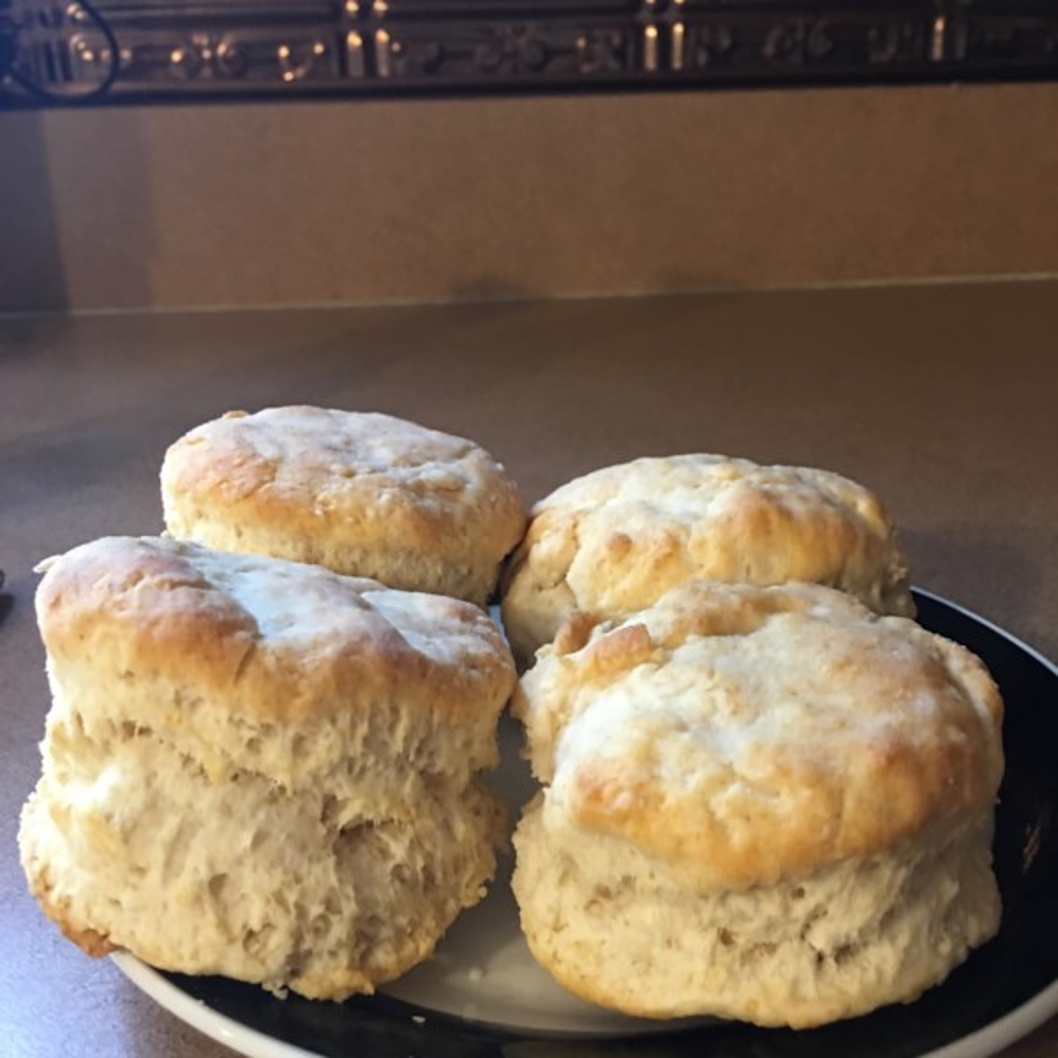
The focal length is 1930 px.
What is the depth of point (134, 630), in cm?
26.6
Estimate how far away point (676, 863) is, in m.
0.257
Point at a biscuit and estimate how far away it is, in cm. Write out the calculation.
Pixel: (260, 764)
Edges: (55, 697), (496, 841)
Apparent size = √((496 − 55)² + (841 − 697)²) = 464 px
Physical size ≈ 6.5 cm
Depth = focal length × physical size ÷ apparent size = 1930 × 6.5 ÷ 464 = 27.0 cm
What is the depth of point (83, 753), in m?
0.276
